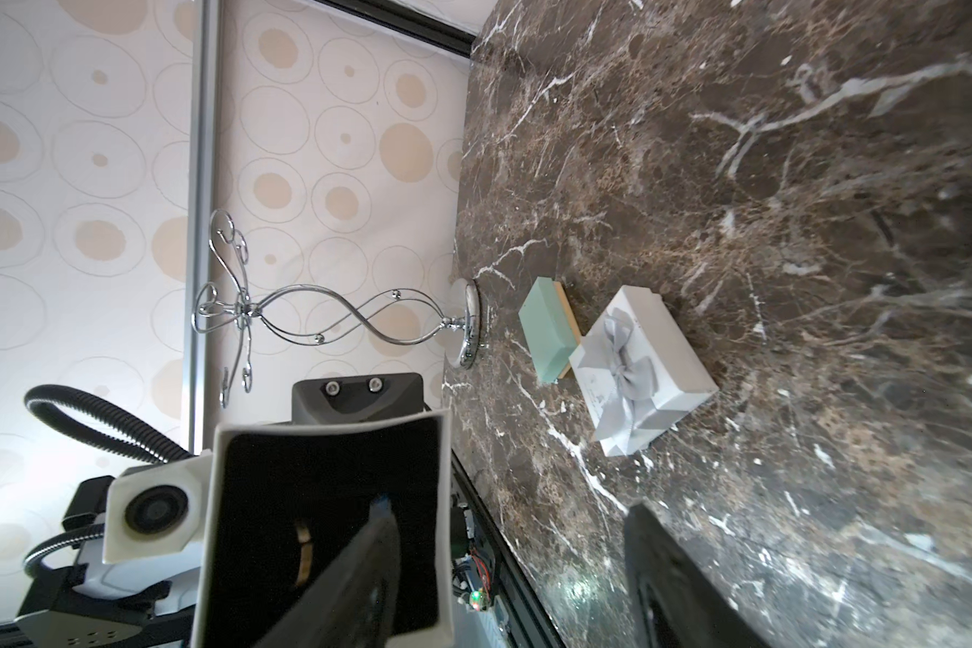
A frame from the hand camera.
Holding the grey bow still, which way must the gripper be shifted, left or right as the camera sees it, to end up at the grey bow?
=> right
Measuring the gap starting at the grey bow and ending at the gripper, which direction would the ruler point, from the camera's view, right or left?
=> left
